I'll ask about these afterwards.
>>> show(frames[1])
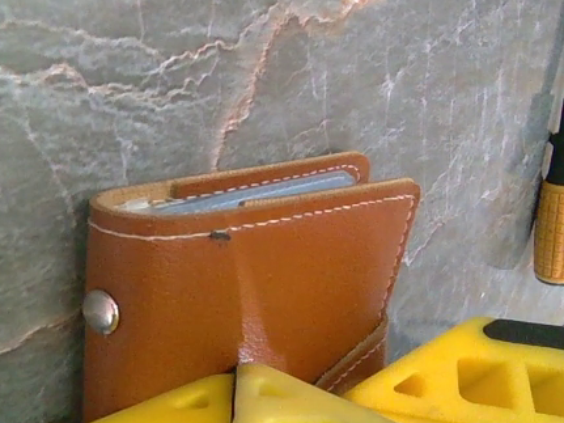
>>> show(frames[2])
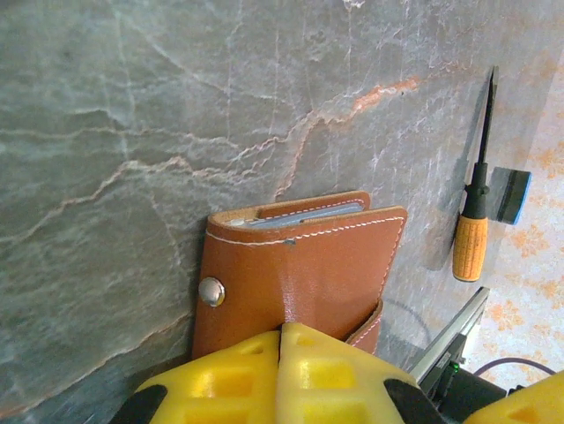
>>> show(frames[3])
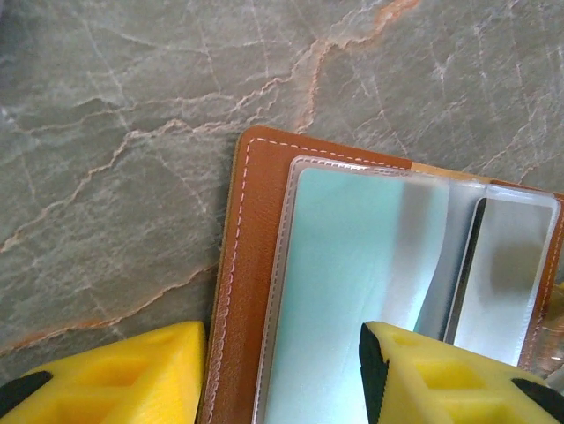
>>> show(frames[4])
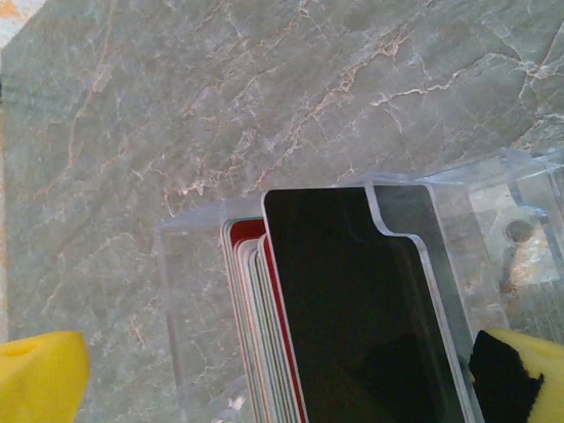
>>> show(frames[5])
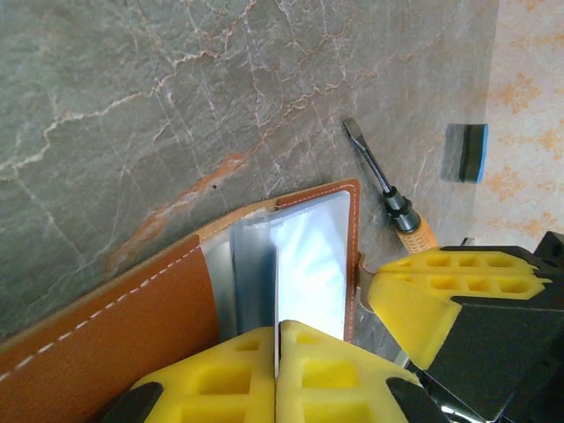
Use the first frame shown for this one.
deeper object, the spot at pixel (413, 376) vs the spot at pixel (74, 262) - the spot at pixel (413, 376)
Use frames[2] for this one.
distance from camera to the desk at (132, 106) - 5.8 centimetres
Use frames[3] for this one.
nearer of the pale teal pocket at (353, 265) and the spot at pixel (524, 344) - the pale teal pocket at (353, 265)
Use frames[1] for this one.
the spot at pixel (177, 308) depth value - 7.7 centimetres
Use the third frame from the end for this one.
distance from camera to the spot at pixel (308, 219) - 9.3 centimetres
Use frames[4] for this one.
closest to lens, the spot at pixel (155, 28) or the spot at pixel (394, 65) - the spot at pixel (394, 65)
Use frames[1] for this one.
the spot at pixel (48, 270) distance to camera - 7.2 centimetres
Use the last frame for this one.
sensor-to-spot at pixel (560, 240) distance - 16.4 centimetres
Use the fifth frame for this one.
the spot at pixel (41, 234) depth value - 6.9 centimetres
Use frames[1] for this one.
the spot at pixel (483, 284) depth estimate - 24.3 centimetres
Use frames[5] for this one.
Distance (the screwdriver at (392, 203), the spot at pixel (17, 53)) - 19.1 centimetres
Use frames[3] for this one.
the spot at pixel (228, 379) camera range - 9.3 centimetres
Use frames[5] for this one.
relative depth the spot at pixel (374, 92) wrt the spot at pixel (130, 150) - 10.3 centimetres
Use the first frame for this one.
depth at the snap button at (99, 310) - 7.2 centimetres
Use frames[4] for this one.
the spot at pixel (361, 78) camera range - 17.3 centimetres
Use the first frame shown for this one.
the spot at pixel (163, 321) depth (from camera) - 7.6 centimetres
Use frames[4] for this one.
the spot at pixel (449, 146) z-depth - 15.1 centimetres
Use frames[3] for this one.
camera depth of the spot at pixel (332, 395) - 10.9 centimetres
